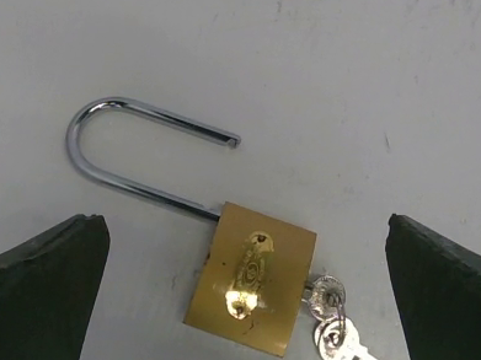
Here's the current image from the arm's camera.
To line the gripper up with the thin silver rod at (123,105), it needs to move 6.0 centimeters left.
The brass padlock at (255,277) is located 6.3 centimeters from the end effector's fingertips.
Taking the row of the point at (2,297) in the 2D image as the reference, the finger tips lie above it.
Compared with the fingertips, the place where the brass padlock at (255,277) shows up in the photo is lower.
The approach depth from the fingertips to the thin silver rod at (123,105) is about 9.2 centimeters.
